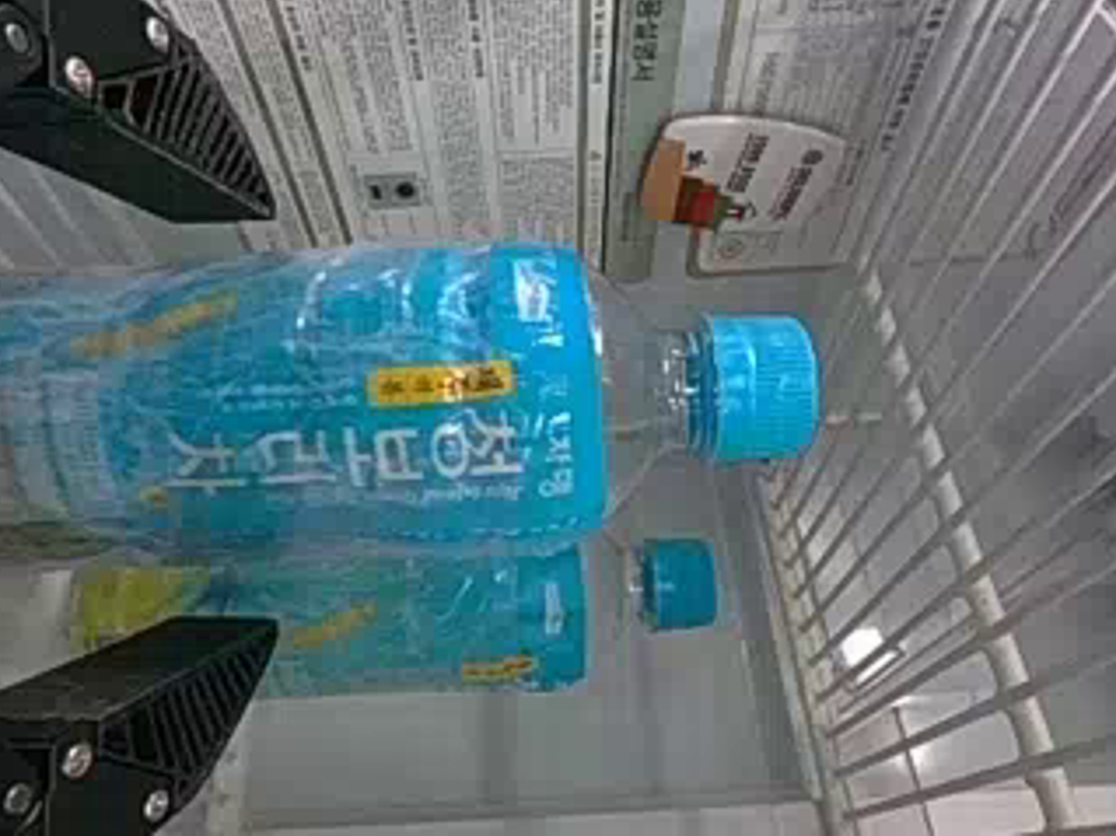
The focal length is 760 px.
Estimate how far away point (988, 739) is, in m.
0.36
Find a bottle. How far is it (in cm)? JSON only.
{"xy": [386, 400], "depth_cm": 13.0}
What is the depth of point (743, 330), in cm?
15.4
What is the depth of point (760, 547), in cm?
42.5
